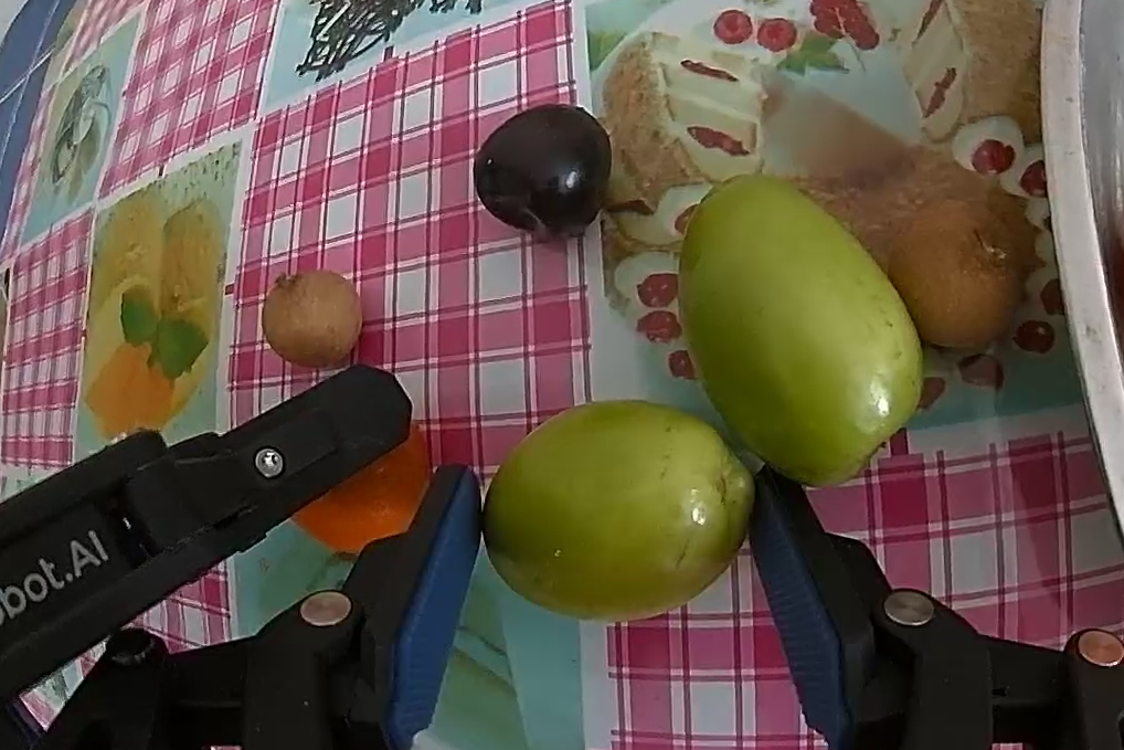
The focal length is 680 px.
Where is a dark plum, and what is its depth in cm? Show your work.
Position in the image: (547, 158)
Opposite edges: (474, 161), (608, 176)
Span in the image = √((608 - 474)² + (176 - 161)²) = 135 px
Physical span ≈ 2.9 cm
Distance from the camera = focal length × physical span / span in the image = 680 × 2.9 / 135 = 14.6 cm
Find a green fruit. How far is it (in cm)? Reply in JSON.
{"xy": [805, 342], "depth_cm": 9.8}
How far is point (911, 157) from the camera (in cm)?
12.9
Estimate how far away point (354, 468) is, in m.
0.118
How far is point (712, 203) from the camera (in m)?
0.117
